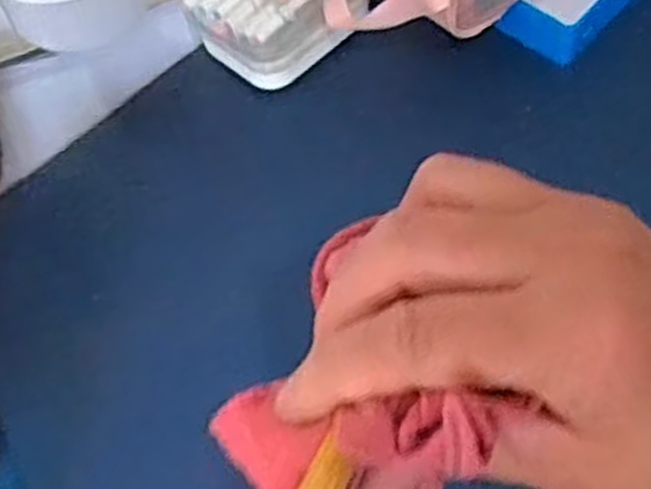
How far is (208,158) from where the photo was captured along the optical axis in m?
0.875

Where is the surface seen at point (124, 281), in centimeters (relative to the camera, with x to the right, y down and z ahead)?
(-17.9, 3.2, 86.1)

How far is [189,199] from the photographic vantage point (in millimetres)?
878

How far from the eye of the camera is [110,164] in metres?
0.845

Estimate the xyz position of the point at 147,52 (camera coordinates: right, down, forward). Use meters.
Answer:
(-0.157, -0.172, 0.823)

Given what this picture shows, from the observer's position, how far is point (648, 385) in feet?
0.606

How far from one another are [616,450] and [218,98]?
707 millimetres

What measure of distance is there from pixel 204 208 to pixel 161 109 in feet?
0.336

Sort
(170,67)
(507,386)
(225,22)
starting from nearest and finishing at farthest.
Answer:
(507,386), (225,22), (170,67)

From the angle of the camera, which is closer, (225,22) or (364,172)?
(225,22)

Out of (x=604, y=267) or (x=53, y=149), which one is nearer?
(x=604, y=267)

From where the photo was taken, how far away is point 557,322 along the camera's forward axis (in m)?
0.186

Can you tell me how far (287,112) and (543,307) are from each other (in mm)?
702

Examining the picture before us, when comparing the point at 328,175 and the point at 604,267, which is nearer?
the point at 604,267

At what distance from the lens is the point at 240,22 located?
739mm

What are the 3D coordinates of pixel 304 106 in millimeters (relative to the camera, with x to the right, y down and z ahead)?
(-20, -134, 871)

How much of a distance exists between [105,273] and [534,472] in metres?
0.688

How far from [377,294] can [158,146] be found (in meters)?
0.675

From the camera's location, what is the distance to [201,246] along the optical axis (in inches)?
34.97

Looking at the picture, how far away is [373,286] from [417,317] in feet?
0.062

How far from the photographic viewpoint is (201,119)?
0.864 meters

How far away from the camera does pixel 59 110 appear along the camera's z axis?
786mm

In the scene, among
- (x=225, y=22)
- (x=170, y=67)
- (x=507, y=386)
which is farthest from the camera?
(x=170, y=67)
